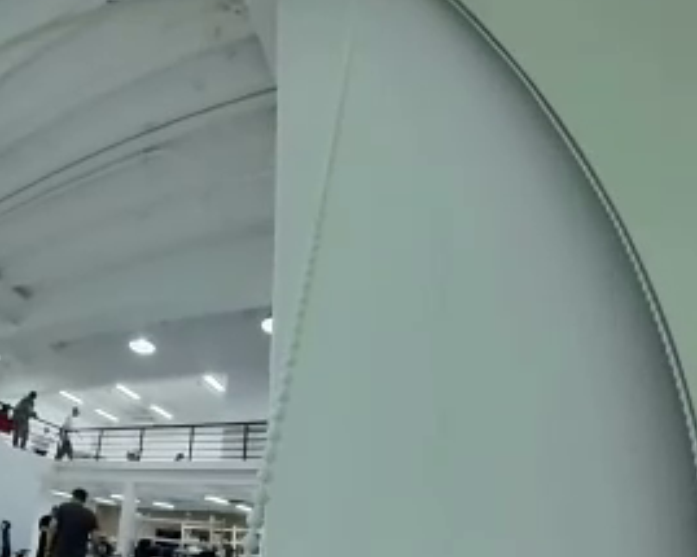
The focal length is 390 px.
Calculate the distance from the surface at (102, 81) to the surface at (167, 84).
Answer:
approx 20 centimetres
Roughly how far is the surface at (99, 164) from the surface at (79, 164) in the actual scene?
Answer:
The distance is about 8 centimetres.
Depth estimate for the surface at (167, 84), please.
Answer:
Maybe 110 centimetres.
